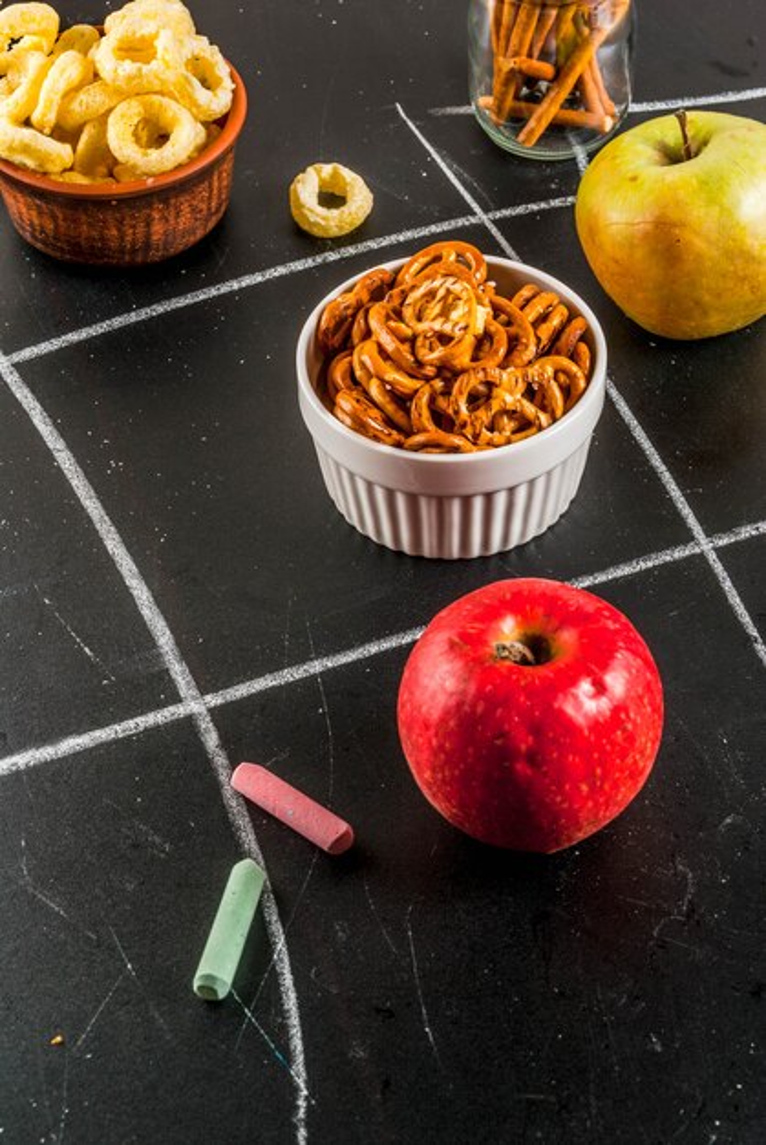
> I'd like to know the width of the green chalk stick at 229,931. Round it.
approximately 1 centimetre
> Need depth of the green chalk stick at 229,931 from the camera. Round it.
approximately 61 centimetres
> Judging from the image, how far is the red apple at 529,714 from the bowl of snacks at 450,399? Round it.
approximately 12 centimetres
> What gripper opening do I need for the white ceramic ramekin at 456,481? Round it.
approximately 9 centimetres
> gripper aperture needed for the bowl of snacks at 450,399? Round it.
approximately 9 centimetres
> Not the length, the width: how wide is the pink chalk stick at 293,807? Round it.
approximately 1 centimetre
> distance camera the bowl of snacks at 450,399
Round it.
approximately 68 centimetres
> Hey, how wide's the red apple at 529,714? Round it.
approximately 7 centimetres
